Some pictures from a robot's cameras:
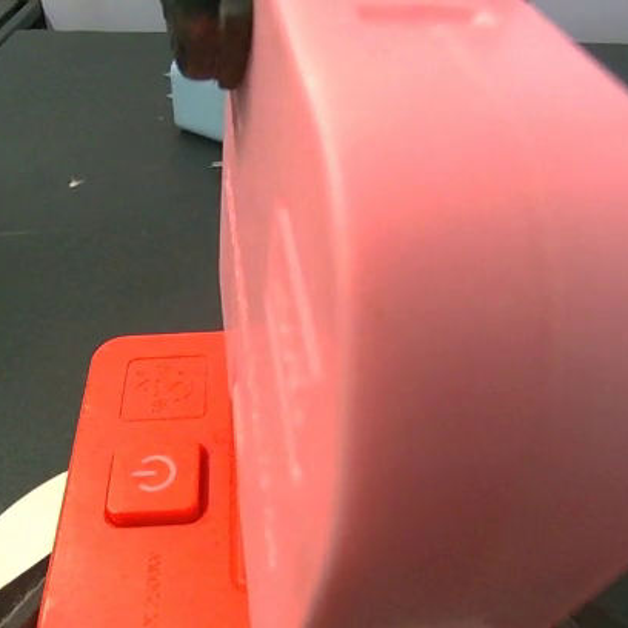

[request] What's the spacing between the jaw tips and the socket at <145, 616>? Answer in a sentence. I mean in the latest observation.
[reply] The socket at <145, 616> is located 3.4 cm from the end effector's fingertips.
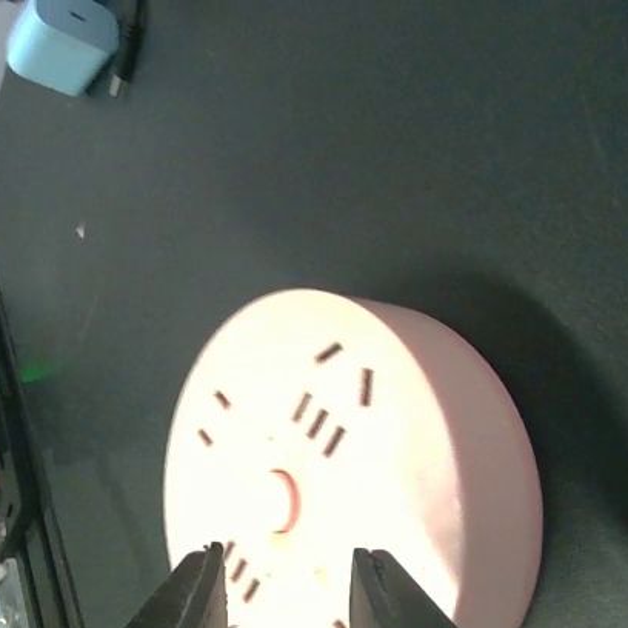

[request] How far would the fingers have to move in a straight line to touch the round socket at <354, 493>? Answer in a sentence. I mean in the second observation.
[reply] The separation between the fingertips and the round socket at <354, 493> measures 3.2 cm.
